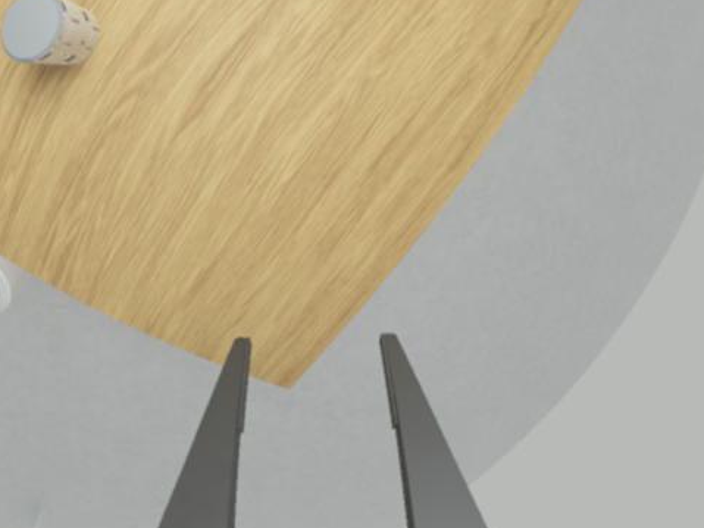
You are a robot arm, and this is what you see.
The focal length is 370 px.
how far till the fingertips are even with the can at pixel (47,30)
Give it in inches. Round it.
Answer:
About 8 inches
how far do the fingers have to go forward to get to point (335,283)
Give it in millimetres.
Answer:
About 296 millimetres
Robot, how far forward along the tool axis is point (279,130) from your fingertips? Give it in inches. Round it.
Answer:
About 13 inches
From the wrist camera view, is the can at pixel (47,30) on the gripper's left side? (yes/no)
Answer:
Yes
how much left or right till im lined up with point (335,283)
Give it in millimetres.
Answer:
37 millimetres right
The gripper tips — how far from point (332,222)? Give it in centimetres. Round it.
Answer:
About 37 centimetres
